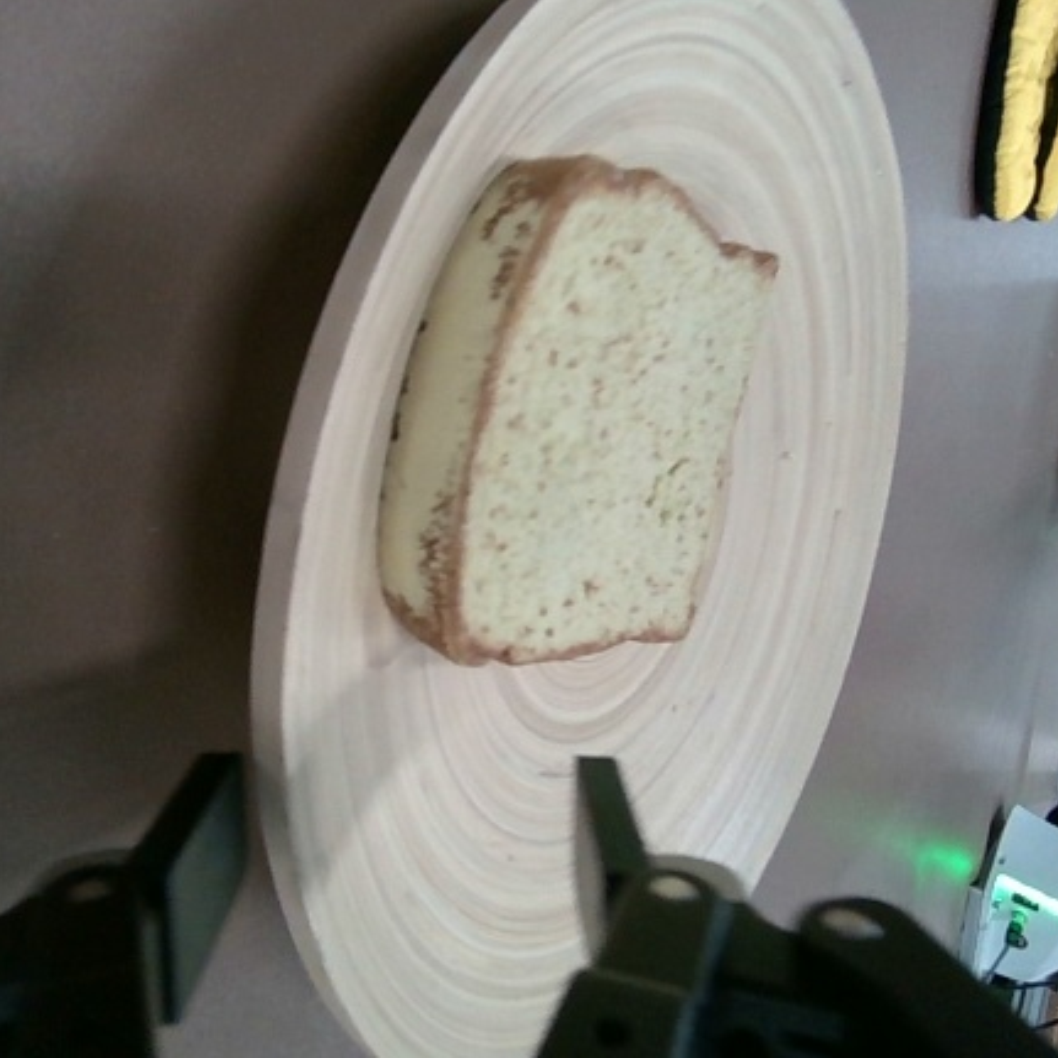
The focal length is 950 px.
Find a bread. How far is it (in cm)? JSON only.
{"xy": [583, 357], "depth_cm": 19.7}
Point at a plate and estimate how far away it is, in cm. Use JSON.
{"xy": [695, 52], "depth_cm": 23.1}
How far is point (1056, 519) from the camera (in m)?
1.064
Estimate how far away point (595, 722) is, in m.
0.293
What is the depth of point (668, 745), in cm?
32.3
